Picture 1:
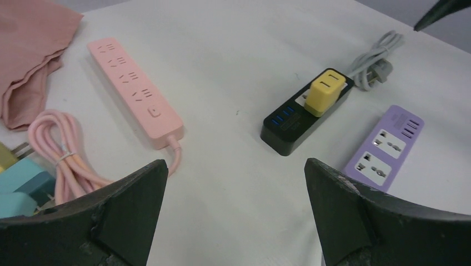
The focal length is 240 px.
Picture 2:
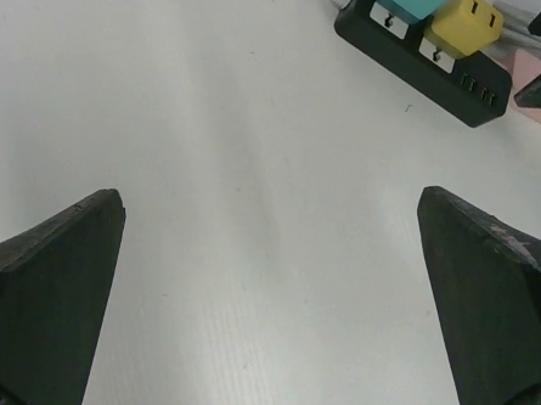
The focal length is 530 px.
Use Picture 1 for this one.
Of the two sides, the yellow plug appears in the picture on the right.
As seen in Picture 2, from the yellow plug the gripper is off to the left.
